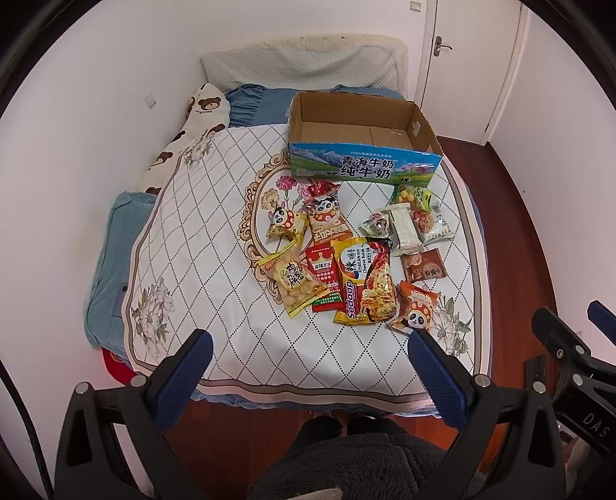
the bed at 215,238 camera distance: 51.7 cm.
point 191,309 depth value: 46.4 cm.
depth of the orange panda pack at 415,311: 38.5 cm.
the white pack at 402,229 distance to camera: 45.9 cm.
depth at the yellow noodle pack at 364,282: 42.7 cm.
which farther the yellow cracker pack at 294,279 or the grey headboard cushion at 304,65: The grey headboard cushion.
the empty open cardboard milk box at 364,136 observed depth: 59.9 cm.
